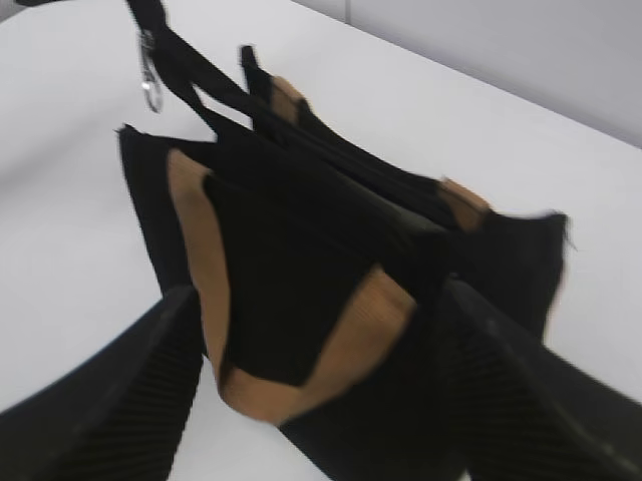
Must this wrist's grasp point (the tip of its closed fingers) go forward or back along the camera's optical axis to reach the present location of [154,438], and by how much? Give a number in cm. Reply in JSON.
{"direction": "back", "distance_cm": 3.2}

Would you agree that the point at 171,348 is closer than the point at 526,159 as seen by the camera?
Yes

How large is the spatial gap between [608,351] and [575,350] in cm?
2.4

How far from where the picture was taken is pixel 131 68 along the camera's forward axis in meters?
0.598

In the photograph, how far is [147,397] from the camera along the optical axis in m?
0.086

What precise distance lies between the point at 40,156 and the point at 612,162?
0.576 m

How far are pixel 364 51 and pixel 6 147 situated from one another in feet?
1.360

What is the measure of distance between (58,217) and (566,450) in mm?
507

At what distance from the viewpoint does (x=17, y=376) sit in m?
0.394

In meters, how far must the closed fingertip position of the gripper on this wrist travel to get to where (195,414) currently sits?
0.290

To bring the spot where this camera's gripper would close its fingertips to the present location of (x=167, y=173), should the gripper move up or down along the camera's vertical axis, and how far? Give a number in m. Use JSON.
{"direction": "up", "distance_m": 0.052}

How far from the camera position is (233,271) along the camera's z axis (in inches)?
10.86

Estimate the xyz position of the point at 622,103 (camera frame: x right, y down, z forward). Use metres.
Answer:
(0.297, -0.118, 0.492)

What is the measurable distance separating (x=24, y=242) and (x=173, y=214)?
10.60 inches

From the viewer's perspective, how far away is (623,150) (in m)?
0.477

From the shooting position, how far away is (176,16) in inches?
25.62

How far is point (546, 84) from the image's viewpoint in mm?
534

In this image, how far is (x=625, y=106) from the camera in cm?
49.1

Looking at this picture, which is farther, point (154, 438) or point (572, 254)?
point (572, 254)

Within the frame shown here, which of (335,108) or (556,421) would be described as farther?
(335,108)

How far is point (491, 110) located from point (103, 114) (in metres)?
0.424

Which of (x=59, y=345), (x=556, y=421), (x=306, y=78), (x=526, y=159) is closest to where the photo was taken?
(x=556, y=421)

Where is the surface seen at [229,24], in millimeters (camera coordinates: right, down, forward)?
(-121, -254, 635)

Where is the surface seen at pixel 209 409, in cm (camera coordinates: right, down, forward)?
(-8.5, 14.0, 37.0)

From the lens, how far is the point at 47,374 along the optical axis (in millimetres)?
394

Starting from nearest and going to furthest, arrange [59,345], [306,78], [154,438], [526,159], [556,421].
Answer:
[556,421]
[154,438]
[59,345]
[526,159]
[306,78]

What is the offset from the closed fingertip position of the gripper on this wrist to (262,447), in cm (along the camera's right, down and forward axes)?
(-4.2, 13.5, 23.2)
